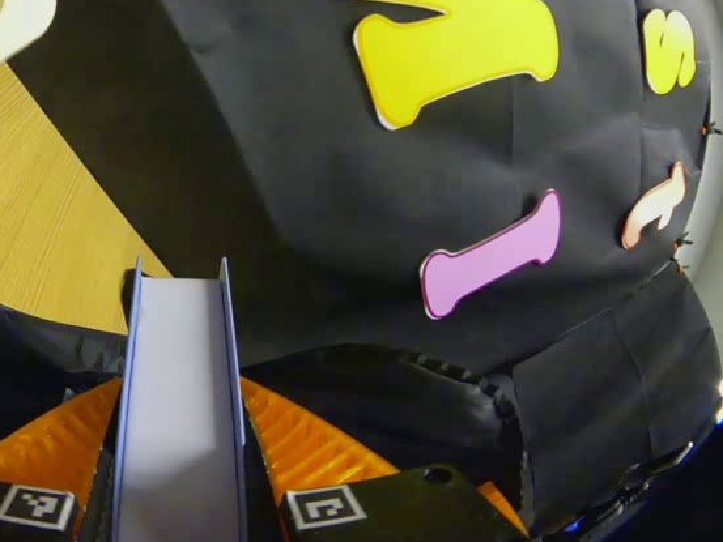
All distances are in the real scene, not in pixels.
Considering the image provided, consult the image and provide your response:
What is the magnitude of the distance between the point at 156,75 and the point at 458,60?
35.3 cm

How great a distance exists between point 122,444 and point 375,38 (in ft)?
1.49

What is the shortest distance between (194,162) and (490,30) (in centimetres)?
41.7

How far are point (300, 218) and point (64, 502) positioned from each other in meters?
0.50

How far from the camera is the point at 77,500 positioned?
62mm

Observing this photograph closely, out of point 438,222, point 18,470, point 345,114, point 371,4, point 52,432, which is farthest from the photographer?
point 438,222

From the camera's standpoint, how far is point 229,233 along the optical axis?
21.05 inches

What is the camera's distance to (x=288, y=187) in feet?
1.65

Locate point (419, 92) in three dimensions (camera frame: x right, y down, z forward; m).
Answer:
(0.085, -0.231, 0.456)

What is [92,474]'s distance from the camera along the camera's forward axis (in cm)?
7.5

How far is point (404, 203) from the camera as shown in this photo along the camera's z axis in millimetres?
571

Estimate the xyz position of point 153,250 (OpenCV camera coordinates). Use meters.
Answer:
(-0.290, -0.030, 0.527)

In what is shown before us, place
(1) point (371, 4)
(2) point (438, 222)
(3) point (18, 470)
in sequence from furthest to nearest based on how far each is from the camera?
(2) point (438, 222) → (1) point (371, 4) → (3) point (18, 470)

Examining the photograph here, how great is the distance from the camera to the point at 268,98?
403 millimetres

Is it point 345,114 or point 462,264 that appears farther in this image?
point 462,264

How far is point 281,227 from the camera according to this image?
546mm

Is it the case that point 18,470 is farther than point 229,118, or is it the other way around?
point 229,118

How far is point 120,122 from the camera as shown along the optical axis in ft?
1.20

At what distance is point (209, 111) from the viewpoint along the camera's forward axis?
0.39 meters

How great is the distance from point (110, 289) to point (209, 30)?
0.34 meters

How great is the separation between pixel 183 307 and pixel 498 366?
74.9 centimetres

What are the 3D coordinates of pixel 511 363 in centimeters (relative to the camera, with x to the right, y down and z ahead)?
(31.0, 20.5, 76.2)

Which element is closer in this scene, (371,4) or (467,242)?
(371,4)
